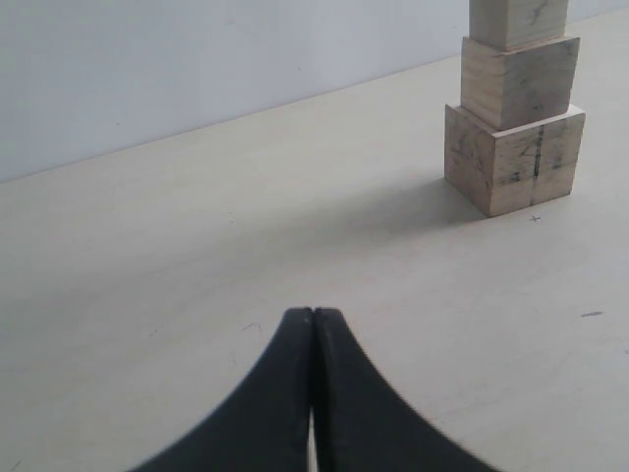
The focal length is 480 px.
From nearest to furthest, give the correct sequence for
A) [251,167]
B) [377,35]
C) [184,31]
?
[251,167] < [184,31] < [377,35]

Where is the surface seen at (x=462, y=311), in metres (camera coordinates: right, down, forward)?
(0.105, 0.068, 0.341)

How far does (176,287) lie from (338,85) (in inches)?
16.69

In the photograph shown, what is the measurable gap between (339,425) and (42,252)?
49.5cm

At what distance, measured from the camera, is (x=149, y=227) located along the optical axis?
489mm

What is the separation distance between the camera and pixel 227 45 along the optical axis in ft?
2.073

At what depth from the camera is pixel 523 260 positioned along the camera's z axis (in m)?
0.373

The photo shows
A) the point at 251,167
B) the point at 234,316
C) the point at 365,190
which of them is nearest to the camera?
the point at 234,316

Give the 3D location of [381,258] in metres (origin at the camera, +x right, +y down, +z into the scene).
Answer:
(0.057, 0.036, 0.398)

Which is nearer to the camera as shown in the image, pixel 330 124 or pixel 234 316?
pixel 234 316

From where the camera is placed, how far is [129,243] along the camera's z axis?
1.547 ft

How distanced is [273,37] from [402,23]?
0.625 ft

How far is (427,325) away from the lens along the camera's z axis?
1.099 feet

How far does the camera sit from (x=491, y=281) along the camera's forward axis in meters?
0.359

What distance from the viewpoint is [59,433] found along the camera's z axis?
1.020 feet

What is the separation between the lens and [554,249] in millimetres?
376

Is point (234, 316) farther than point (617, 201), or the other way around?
point (617, 201)

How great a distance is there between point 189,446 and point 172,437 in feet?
0.873

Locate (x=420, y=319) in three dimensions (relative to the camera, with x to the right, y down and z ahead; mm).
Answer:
(75, 74, 341)

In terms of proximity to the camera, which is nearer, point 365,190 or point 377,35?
point 365,190

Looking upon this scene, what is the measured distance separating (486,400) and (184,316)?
22.4 centimetres

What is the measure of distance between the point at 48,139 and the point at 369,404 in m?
0.656

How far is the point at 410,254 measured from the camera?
39.8cm
